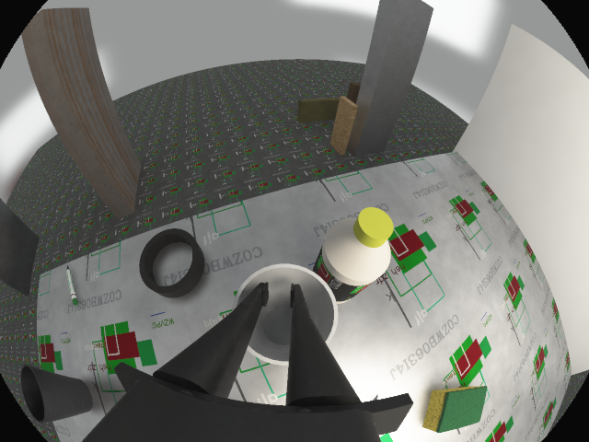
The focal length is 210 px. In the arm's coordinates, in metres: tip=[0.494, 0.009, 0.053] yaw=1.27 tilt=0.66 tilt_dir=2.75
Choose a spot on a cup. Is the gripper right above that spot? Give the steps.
Cup: at (281, 311)
Where the gripper would land if it went straight down: (279, 308)
Gap right in the picture ≈ 0.002 m
Gap up in the picture ≈ -0.004 m
Picture right, in the arm's axes = (cos(yaw), sin(yaw)) = (cos(1.27), sin(1.27)) = (0.296, 0.955)
Picture up, in the arm's axes = (-sin(yaw), cos(yaw)) = (-0.955, 0.296)
Move = gap right × picture right + gap up × picture up = 0.002 × (0.296, 0.955) + (-0.004) × (-0.955, 0.296) = (0.004, 0.001) m
Goal = tip + move = (0.494, 0.009) + (0.004, 0.001) = (0.498, 0.010) m
Distance to move = √(0.004² + 0.001²) = 0.004 m
Lined up (within 0.02 m)? 0.004 < 0.02, so yes
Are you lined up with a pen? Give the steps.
Pen: at (71, 286)
Where the gripper would land if it went straight down: (279, 308)
Gap right in the picture ≈ -0.365 m
Gap up in the picture ≈ -0.042 m, after correcting for the viewing angle (in raw pixels, the point is above the landing spot)
Picture right, in the arm's axes = (cos(yaw), sin(yaw)) = (cos(1.27), sin(1.27)) = (0.296, 0.955)
Picture up, in the arm's axes = (-sin(yaw), cos(yaw)) = (-0.955, 0.296)
Move = gap right × picture right + gap up × picture up = -0.365 × (0.296, 0.955) + (-0.042) × (-0.955, 0.296) = (-0.068, -0.361) m
Goal = tip + move = (0.494, 0.009) + (-0.068, -0.361) = (0.426, -0.352) m
Distance to move = √((-0.068)² + (-0.361)²) = 0.367 m
Lined up (within 0.02 m)? 0.367 ≥ 0.02, so no
